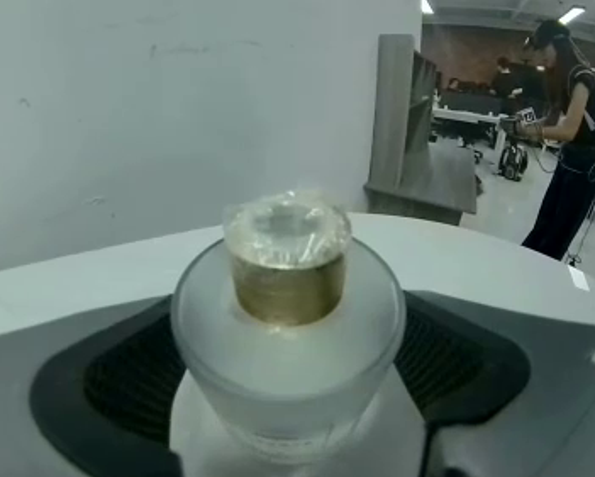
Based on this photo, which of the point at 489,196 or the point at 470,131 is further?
the point at 470,131

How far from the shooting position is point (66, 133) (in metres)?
0.205

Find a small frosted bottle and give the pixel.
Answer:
(283, 353)

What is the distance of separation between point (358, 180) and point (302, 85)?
1.834 ft

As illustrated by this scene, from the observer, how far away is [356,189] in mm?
1012

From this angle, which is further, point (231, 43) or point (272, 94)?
point (272, 94)

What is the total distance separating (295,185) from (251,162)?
0.583 ft

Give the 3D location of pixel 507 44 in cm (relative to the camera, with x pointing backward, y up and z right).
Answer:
(-361.5, 398.3, 479.3)

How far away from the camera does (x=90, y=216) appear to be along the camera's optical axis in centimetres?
26.5

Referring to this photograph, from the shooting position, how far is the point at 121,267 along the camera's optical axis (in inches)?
7.43

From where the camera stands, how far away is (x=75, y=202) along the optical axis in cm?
24.3

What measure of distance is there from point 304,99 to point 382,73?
1.789 ft

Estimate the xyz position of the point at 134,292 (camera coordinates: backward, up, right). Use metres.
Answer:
(-0.173, -0.044, -0.117)

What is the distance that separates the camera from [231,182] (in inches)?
17.26

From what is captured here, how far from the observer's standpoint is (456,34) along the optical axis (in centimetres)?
404.7

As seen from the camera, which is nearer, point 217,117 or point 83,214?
point 83,214

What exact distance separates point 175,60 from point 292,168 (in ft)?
1.181

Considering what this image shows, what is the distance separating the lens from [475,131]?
11.782 feet
